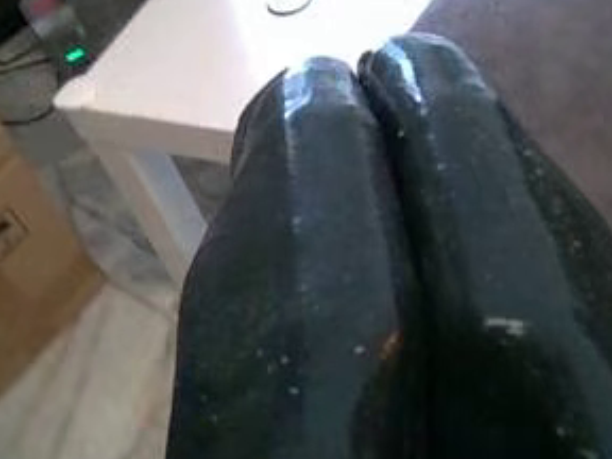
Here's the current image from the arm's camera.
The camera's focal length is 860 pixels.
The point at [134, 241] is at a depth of 113.6 cm.
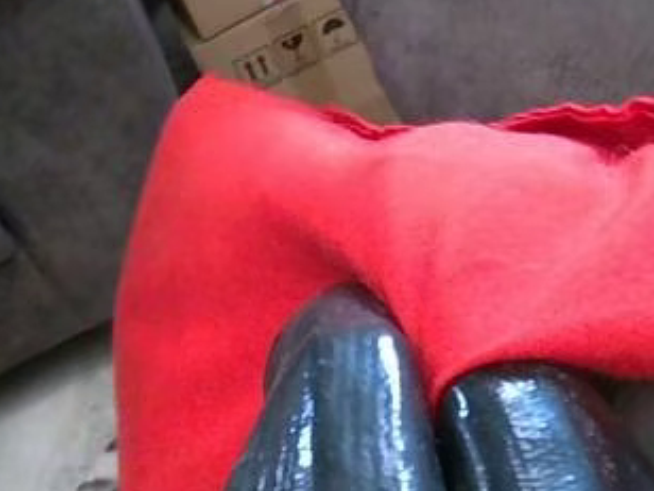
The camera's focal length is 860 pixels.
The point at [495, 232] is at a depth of 7.5 cm.
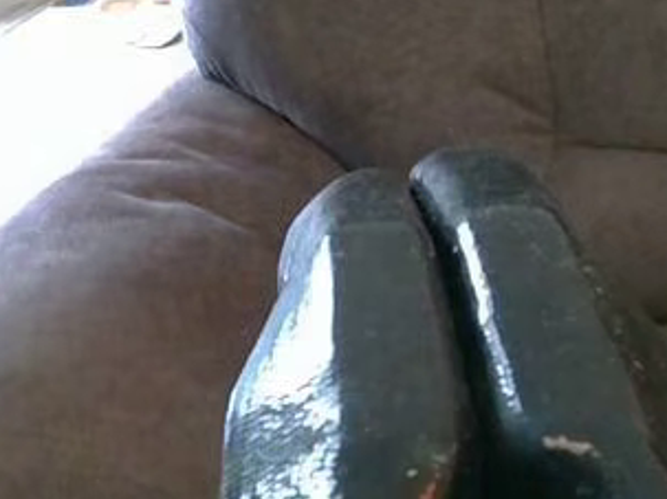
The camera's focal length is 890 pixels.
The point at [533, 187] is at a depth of 8.3 cm.
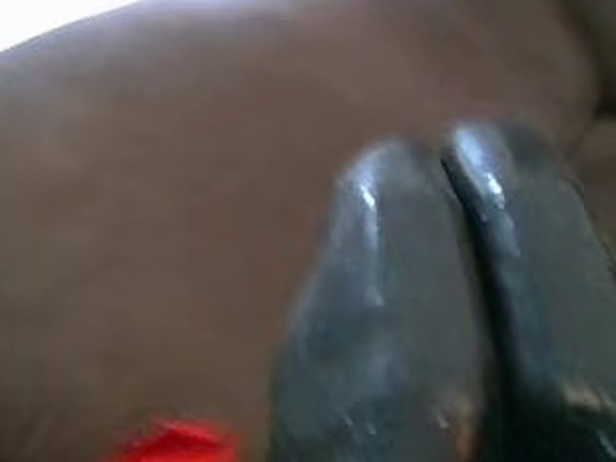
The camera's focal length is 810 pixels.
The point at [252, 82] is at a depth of 43.3 cm.
